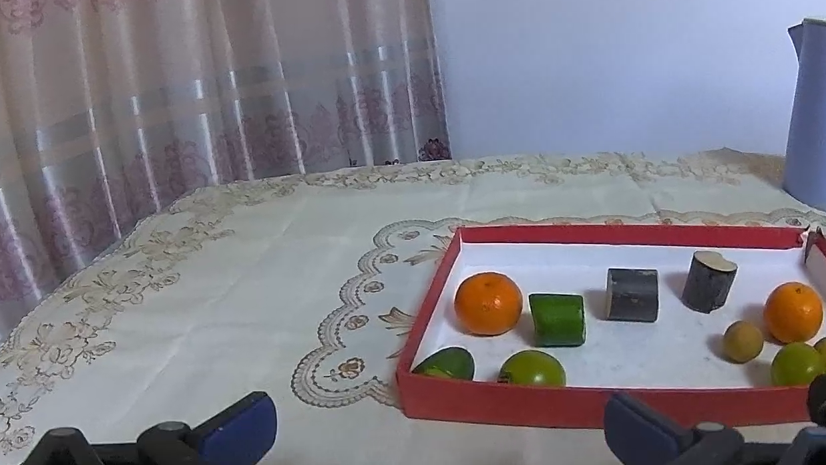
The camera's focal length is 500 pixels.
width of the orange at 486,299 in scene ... 4 centimeters
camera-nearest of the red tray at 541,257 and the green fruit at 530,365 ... the green fruit
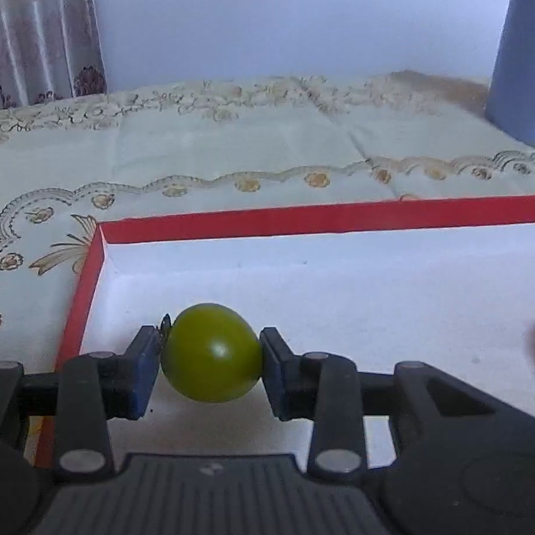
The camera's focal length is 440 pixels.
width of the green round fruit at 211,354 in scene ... 3 centimeters
